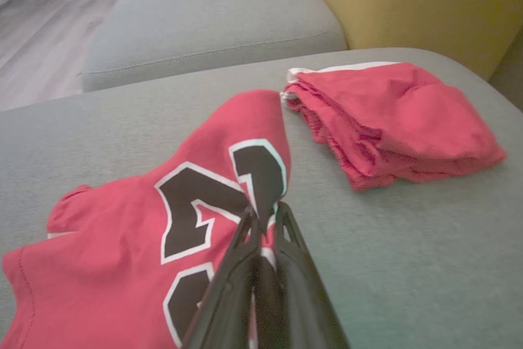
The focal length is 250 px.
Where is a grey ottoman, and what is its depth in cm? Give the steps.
Position in the image: (174, 30)
Edge pixels: (93, 41), (324, 4)
Apparent size = sqrt((324 - 93)^2 + (41 - 4)^2) = 234 px
True size: about 49.1 cm
Depth = focal length * true size / apparent size = 250 * 49.1 / 234 = 52.5 cm
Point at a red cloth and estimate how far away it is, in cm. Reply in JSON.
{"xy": [401, 127], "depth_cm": 18.6}
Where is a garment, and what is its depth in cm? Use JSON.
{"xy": [111, 280], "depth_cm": 14.6}
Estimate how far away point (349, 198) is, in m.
0.199
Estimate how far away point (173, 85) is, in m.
0.325
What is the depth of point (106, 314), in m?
0.142
